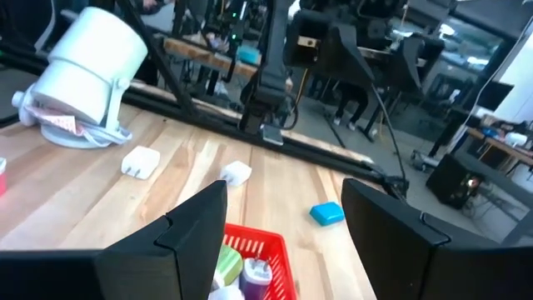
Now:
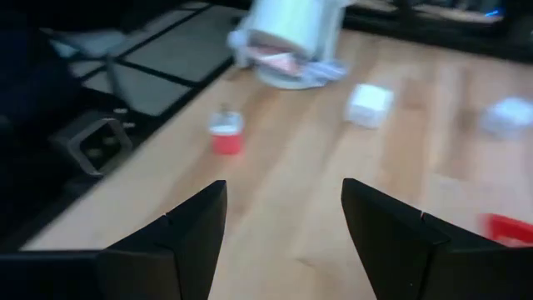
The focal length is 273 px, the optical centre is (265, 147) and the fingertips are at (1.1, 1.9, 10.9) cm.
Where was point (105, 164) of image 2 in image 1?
out of view
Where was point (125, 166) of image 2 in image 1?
out of view
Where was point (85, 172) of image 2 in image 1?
out of view
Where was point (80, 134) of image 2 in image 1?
out of view
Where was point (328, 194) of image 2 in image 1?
[90, 228]
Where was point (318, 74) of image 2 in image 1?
[101, 137]
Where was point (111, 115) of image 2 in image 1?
out of view
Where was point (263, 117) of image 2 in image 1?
[38, 168]
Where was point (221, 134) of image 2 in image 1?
out of view
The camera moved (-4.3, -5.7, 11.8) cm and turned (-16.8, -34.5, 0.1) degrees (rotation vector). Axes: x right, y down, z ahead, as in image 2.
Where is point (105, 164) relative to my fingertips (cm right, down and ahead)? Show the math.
In image 1: out of view, so can't triangulate
Depth ≈ 25.7 cm
Right of the camera = (x − centre x) × depth / focal length = (105 − 265) × 25.7 / 273 = -15.1 cm
Down from the camera = (y − centre y) × depth / focal length = (164 − 147) × 25.7 / 273 = 1.6 cm
From the fingertips = (right, down, depth) − fingertips = (-15.1, 1.6, 25.7) − (1.1, 1.9, 10.9) = (-16.2, -0.3, 14.8) cm
Is that point where the fingertips would close? no
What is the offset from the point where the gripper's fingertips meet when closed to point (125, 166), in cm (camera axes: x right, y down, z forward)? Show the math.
In image 1: out of view, so can't triangulate
Depth ≈ 27.6 cm
Right of the camera = (x − centre x) × depth / focal length = (125 − 265) × 27.6 / 273 = -14.2 cm
Down from the camera = (y − centre y) × depth / focal length = (166 − 147) × 27.6 / 273 = 1.9 cm
From the fingertips = (right, down, depth) − fingertips = (-14.2, 1.9, 27.6) − (1.1, 1.9, 10.9) = (-15.3, 0.0, 16.7) cm
Is that point where the fingertips would close? no
